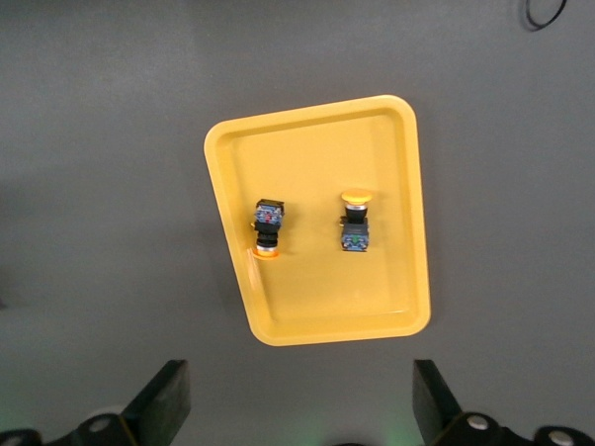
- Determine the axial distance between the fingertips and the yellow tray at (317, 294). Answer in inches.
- About 16 inches
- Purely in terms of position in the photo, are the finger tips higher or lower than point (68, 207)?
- Lower
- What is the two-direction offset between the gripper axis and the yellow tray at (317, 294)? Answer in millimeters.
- Right 13 millimeters, down 70 millimeters
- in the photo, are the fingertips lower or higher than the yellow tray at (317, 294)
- Lower
